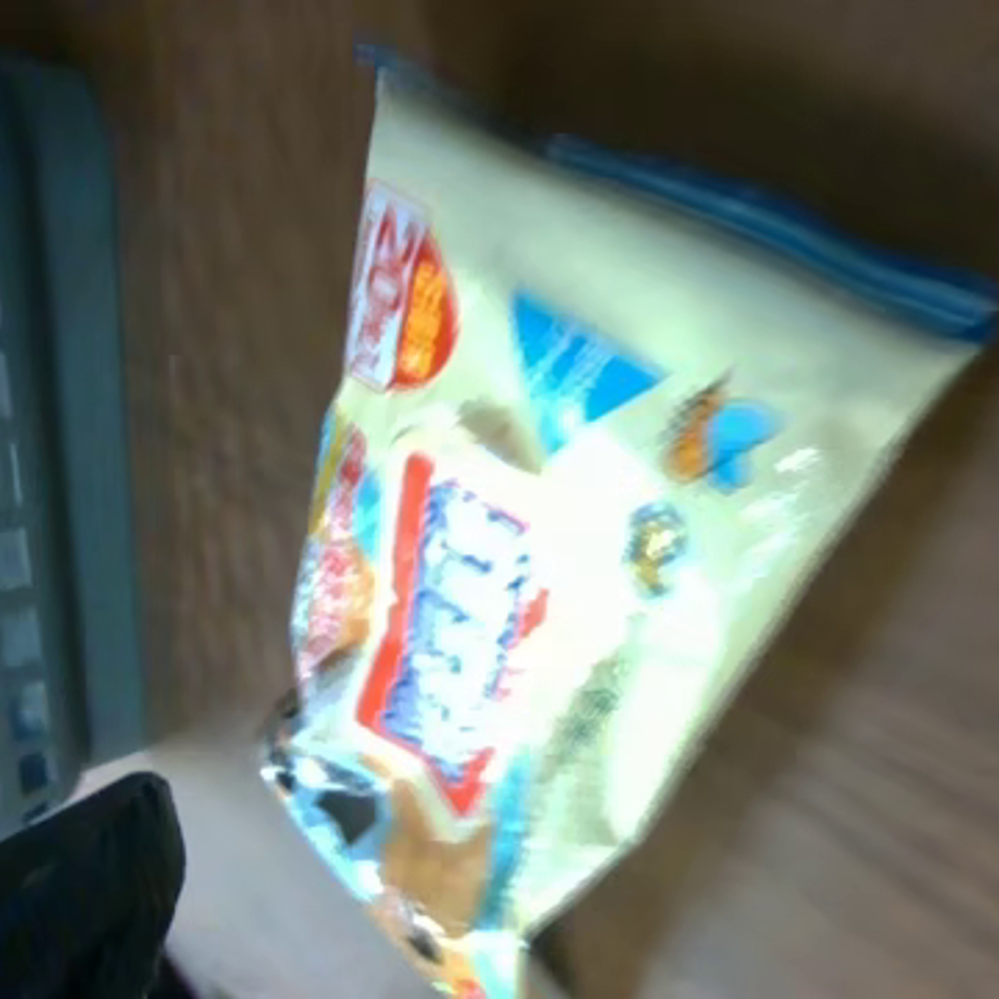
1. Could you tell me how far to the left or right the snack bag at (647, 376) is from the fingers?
Should be 0.2 inches right.
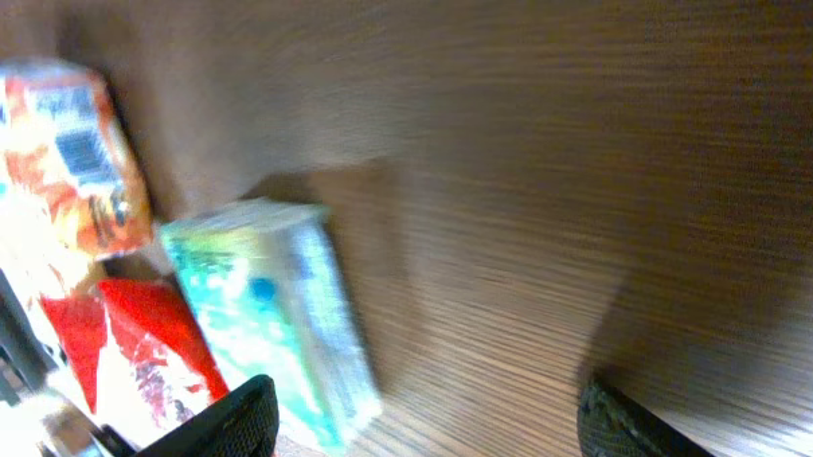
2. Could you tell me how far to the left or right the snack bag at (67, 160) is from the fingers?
Should be 5.3 inches left.
